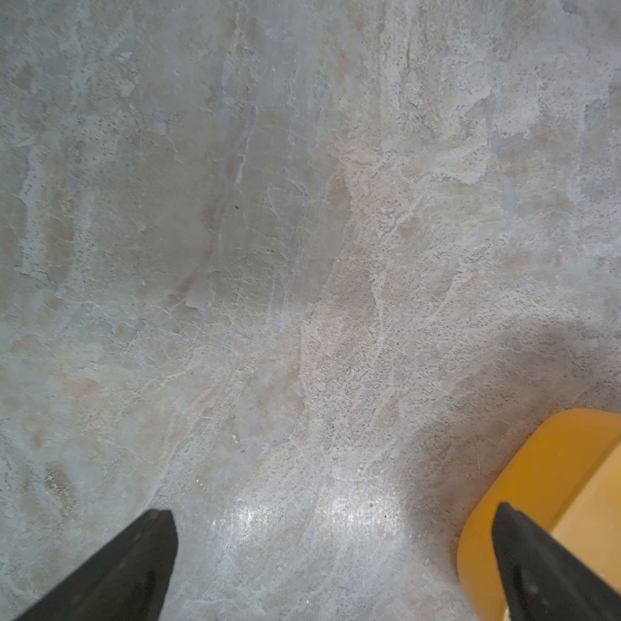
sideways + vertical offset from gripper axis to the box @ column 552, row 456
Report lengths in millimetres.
Shift 119 mm right and 61 mm down.
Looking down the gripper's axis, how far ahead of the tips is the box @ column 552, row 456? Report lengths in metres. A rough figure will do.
Roughly 0.08 m ahead of the tips.
